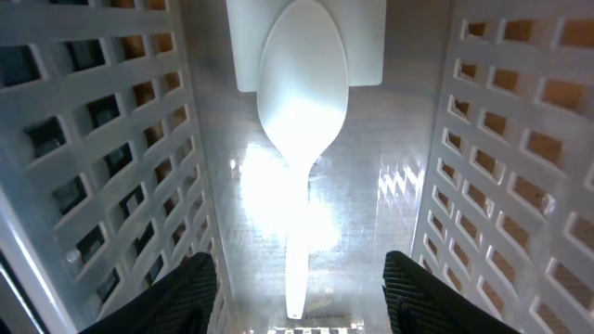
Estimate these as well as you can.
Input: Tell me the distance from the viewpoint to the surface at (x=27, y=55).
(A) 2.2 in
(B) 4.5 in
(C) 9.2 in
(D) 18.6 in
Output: A
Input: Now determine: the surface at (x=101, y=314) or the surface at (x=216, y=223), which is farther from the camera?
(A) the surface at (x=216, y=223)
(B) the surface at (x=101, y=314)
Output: A
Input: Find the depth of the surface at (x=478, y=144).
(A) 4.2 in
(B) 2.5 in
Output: A
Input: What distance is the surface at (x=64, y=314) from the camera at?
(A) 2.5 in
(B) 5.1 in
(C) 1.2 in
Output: A
